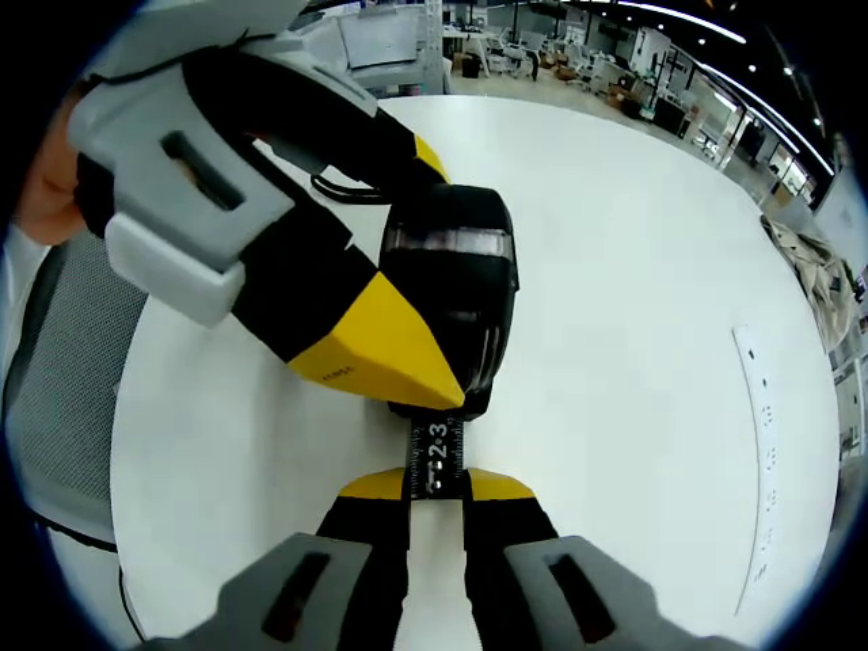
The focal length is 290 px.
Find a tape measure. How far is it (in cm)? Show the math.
Pixel: (436, 455)
Opposite edges: (408, 455), (463, 455)
Apparent size = 463 − 408 = 55 px
Real size ≈ 2.3 cm
Distance = focal length × real size ÷ apparent size = 290 × 2.3 ÷ 55 = 12.1 cm
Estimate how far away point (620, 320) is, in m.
0.162
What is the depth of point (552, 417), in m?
0.136
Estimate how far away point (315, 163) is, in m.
0.095
